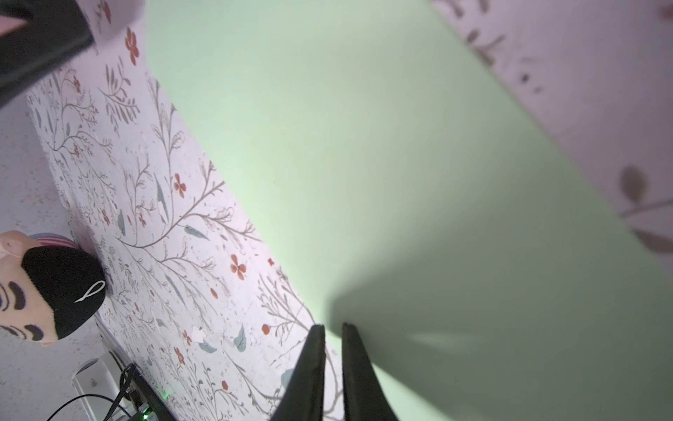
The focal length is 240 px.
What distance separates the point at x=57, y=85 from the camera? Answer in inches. 9.4 in
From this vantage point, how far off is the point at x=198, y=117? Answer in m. 0.117 m
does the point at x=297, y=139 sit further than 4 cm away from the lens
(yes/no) Yes
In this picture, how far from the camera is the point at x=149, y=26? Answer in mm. 122 mm
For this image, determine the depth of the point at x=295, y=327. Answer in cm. 11.7 cm
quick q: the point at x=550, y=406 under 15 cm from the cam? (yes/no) Yes
